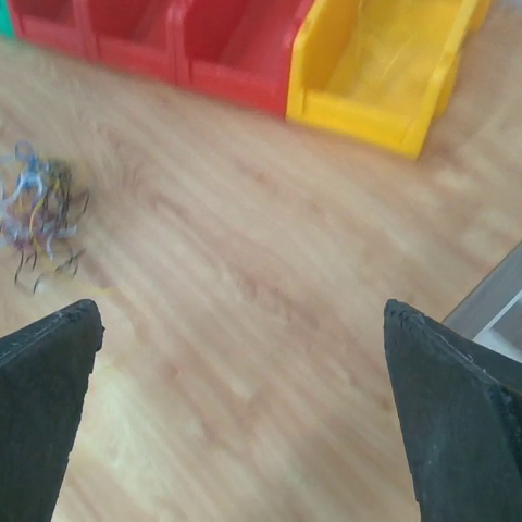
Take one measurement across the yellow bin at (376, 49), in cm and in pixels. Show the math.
Physical size ≈ 12.5 cm
Edges: (300, 31), (453, 80)
Size in the image = √((453 − 300)² + (80 − 31)²) = 161 px
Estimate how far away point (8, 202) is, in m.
0.524
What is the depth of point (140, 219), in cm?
46.8
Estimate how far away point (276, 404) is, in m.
0.384
